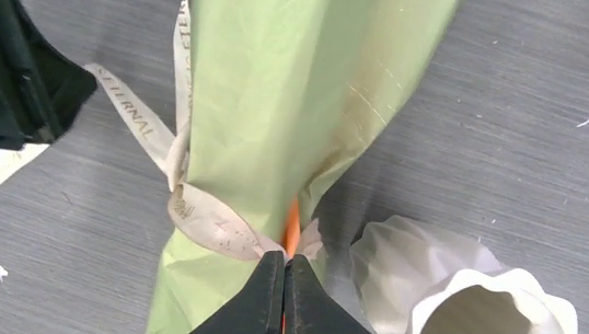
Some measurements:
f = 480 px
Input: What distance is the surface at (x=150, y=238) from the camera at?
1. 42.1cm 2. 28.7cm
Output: 1. 42.1cm
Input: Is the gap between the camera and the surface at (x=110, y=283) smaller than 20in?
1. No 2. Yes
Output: 2. Yes
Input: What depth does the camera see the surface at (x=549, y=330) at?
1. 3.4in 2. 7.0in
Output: 2. 7.0in
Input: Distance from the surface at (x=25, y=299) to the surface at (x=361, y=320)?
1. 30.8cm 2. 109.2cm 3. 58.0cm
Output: 1. 30.8cm
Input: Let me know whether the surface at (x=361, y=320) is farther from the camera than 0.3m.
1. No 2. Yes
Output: 2. Yes
